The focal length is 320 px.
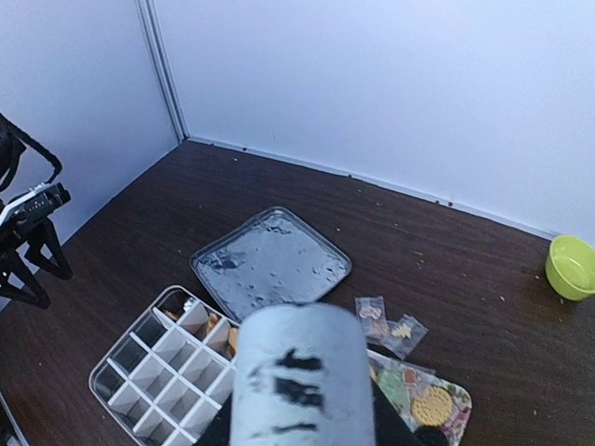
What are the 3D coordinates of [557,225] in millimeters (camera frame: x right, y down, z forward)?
(466, 8, 445)

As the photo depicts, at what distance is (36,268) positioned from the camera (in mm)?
487

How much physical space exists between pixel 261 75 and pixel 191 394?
55.9 centimetres

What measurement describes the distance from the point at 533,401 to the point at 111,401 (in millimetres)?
502

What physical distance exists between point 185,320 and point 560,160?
598 millimetres

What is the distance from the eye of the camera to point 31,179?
18.77 inches

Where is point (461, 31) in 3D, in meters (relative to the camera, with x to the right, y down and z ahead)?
(0.228, -0.272, 0.356)

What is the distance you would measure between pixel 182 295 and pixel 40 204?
220 millimetres

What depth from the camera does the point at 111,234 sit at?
1.787ft

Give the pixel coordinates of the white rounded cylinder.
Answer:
(302, 373)

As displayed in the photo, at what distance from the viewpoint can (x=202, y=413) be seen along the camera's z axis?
0.901 ft

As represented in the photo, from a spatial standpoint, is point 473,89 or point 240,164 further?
point 240,164

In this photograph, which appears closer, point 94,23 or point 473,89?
point 473,89

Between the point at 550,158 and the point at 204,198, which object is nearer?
the point at 550,158

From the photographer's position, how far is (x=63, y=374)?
0.34m

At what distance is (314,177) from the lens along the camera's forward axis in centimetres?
61.5

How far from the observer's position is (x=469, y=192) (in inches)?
20.34

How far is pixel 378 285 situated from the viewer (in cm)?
42.7
